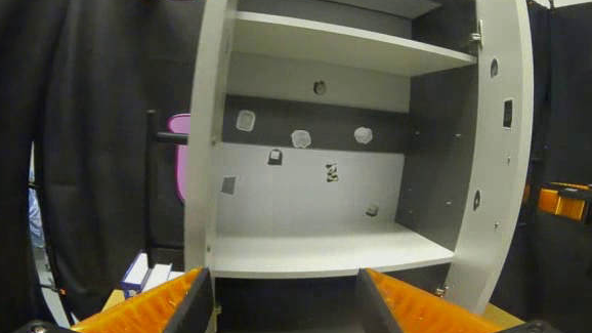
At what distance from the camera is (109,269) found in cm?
73.9

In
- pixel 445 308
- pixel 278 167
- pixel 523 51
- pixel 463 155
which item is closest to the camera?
pixel 445 308

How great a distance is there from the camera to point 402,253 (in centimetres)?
61.5

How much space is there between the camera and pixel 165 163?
74.8 centimetres

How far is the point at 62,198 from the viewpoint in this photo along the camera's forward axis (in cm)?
64.7

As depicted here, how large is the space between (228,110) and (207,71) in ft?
1.694

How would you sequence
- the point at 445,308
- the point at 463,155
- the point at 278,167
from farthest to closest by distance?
1. the point at 278,167
2. the point at 463,155
3. the point at 445,308

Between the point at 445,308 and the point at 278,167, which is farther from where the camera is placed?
the point at 278,167

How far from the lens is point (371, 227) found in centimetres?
77.8

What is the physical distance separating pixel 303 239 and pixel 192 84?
473 mm

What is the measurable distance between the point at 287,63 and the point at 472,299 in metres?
0.675

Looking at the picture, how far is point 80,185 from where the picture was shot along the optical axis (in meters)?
0.668

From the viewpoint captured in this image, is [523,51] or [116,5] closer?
[523,51]

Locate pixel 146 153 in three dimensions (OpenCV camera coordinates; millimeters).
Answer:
(-352, -29, 719)

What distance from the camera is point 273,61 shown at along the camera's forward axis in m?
0.705

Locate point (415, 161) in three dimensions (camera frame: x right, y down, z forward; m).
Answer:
(0.293, -0.009, 0.768)

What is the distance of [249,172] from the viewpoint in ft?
2.388

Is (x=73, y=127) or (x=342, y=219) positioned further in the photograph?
(x=342, y=219)

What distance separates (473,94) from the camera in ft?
1.828

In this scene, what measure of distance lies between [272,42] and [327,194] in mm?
415

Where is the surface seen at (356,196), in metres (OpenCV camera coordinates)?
(0.151, 0.086, 0.805)

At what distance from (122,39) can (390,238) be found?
0.820m

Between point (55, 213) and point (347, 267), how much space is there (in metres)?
0.681
